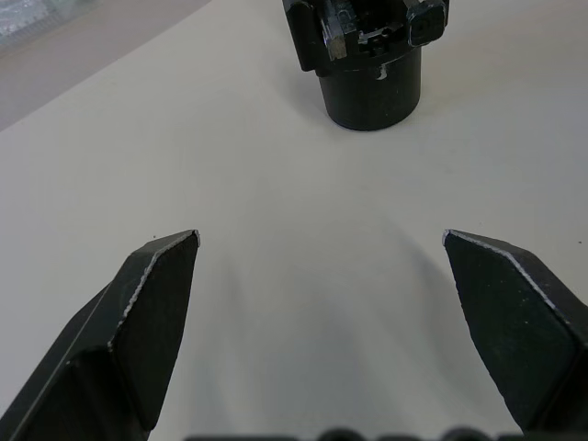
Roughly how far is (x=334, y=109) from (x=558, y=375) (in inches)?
5.93

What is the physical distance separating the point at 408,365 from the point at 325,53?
4.95 inches

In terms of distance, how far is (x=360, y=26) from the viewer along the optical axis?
0.144 m

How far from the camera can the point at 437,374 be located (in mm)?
115

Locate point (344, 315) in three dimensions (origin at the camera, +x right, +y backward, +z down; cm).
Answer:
(1.9, -13.5, 3.5)

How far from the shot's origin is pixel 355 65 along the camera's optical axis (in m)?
0.150

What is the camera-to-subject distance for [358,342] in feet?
0.421

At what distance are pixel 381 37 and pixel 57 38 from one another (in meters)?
0.380

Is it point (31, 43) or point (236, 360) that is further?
point (31, 43)

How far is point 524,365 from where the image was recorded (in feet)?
0.224

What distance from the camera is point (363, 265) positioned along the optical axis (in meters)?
0.143

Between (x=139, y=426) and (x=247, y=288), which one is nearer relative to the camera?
(x=139, y=426)

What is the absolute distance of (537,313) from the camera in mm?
64

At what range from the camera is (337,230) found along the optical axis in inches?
6.13

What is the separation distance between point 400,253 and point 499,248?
0.064m

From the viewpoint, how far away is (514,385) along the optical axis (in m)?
0.071

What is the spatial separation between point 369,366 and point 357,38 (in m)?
0.121

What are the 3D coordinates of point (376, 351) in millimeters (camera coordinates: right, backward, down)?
(28, -125, 45)

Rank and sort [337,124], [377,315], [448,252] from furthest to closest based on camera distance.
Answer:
[337,124], [377,315], [448,252]

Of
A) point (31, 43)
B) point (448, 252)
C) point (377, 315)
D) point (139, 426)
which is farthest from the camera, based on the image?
point (31, 43)

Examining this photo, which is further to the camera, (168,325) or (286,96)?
(286,96)

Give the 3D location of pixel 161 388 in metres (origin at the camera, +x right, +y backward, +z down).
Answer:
(-0.027, -0.073, 0.034)

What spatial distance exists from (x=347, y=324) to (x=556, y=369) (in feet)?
0.254
